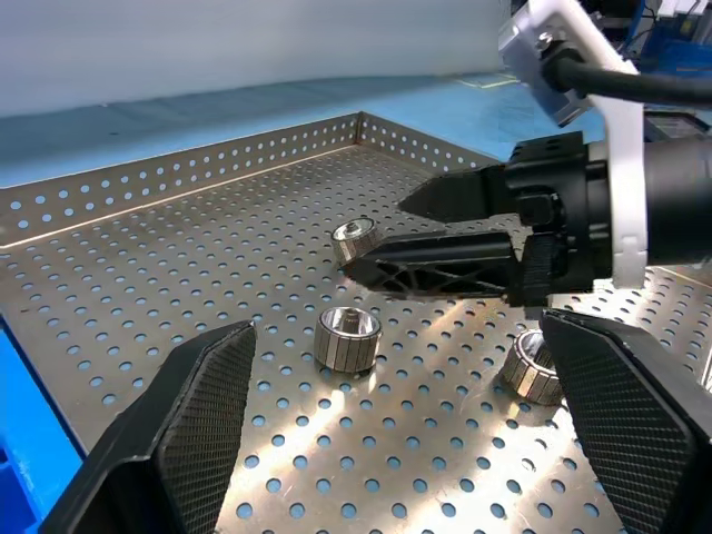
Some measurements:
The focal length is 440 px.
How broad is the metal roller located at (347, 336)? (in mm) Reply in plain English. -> The metal roller located at (347, 336) measures 35 millimeters across.
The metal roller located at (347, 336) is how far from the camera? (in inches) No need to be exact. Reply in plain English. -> The camera sees the metal roller located at (347, 336) at a depth of 9 inches.
